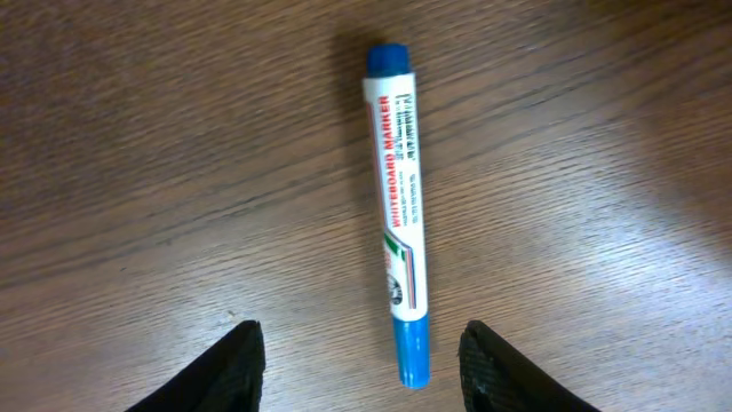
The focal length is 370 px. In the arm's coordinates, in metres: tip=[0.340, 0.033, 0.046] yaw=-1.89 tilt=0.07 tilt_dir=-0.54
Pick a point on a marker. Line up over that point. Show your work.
Marker: pixel (402, 206)
Spot straight below the gripper: (362, 238)
Gap right in the image ≈ 0.012 m
Gap up in the image ≈ 0.020 m
Image right, in the arm's axes = (cos(yaw), sin(yaw)) = (cos(-1.89), sin(-1.89)) = (-0.314, -0.949)
Image up, in the arm's axes = (-sin(yaw), cos(yaw)) = (0.949, -0.314)
Move = gap right * image right + gap up * image up = 0.012 * (-0.314, -0.949) + 0.020 * (0.949, -0.314) = (0.015, -0.018) m
Goal = tip + move = (0.340, 0.033) + (0.015, -0.018) = (0.355, 0.015) m
Length of the move = sqrt(0.015^2 + (-0.018)^2) = 0.023 m
Already lined up (within 0.02 m)? 0.023 >= 0.02, so no
